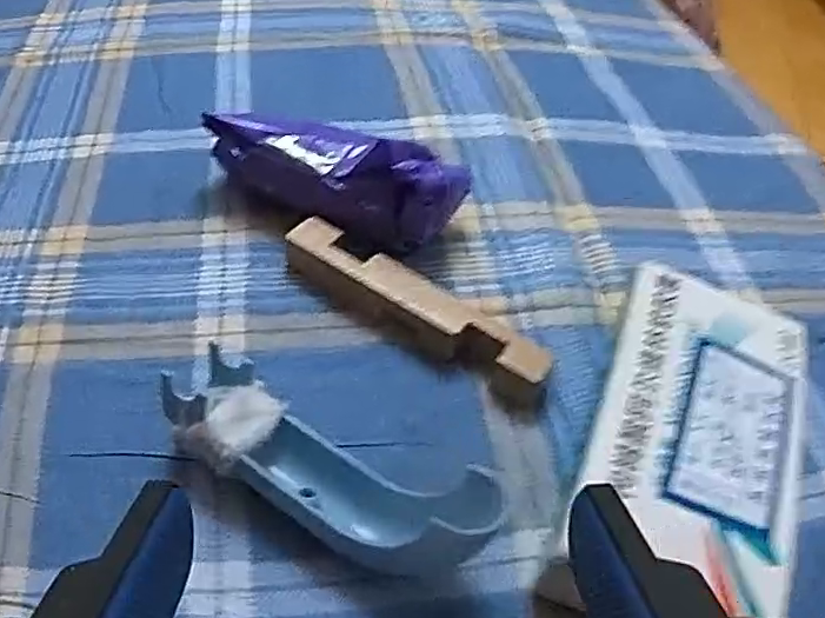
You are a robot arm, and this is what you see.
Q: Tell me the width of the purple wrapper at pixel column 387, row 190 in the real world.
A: 2.6 cm
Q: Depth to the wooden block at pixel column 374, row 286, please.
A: 17.8 cm
